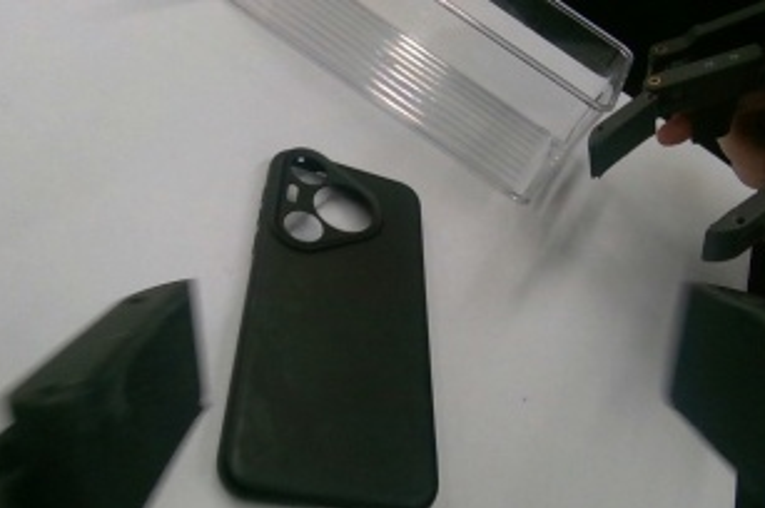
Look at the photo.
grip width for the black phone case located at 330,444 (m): 0.08
